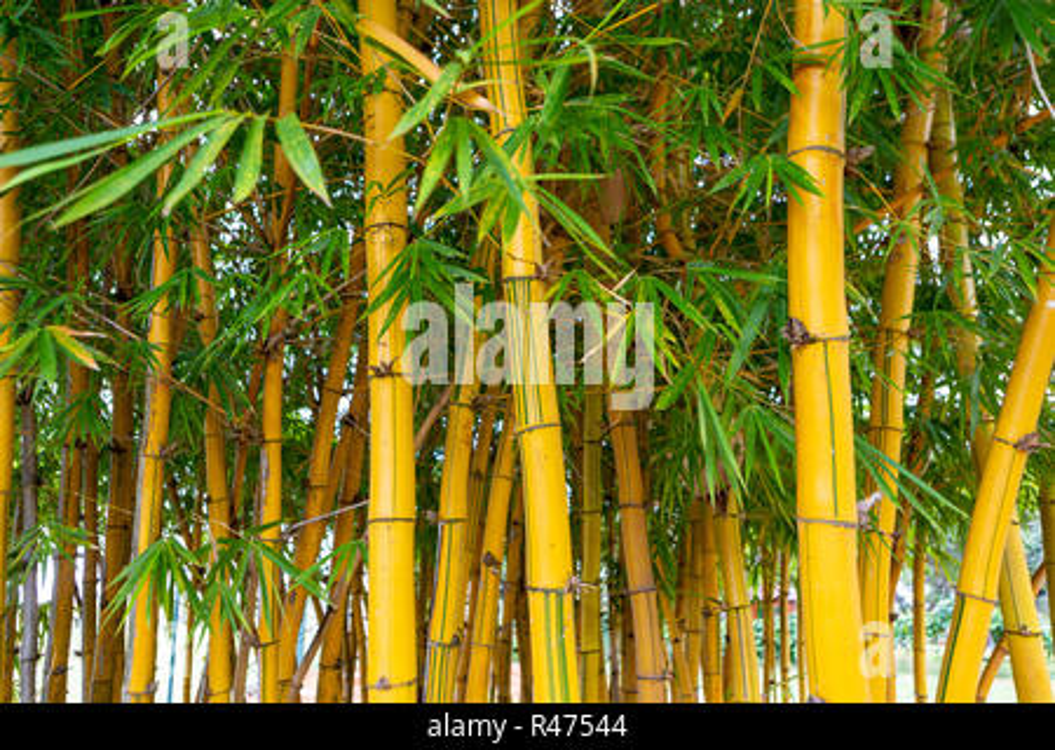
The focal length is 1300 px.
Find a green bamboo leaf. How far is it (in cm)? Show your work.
Position in the image: (132, 174)
Edge pixels: (55, 223), (226, 116)
Span in the image = √((226 - 55)² + (223 - 116)²) = 202 px
Actual span ≈ 20.7 cm
Depth = focal length · actual span / span in the image = 1300 · 20.7 / 202 = 133.2 cm
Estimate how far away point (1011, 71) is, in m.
2.03
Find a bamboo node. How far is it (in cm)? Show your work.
Position in the image: (807, 336)
Edge pixels: (781, 331), (847, 341)
Span in the image = √((847 - 781)² + (341 - 331)²) = 67 px
Actual span ≈ 8.3 cm
Depth = focal length · actual span / span in the image = 1300 · 8.3 / 67 = 161.0 cm
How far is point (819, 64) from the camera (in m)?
1.64
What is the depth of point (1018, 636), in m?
1.95
